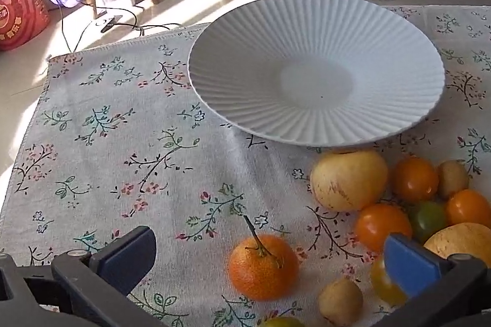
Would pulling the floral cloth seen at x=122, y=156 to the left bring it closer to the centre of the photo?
no
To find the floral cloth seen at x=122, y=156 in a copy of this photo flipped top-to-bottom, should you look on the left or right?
left
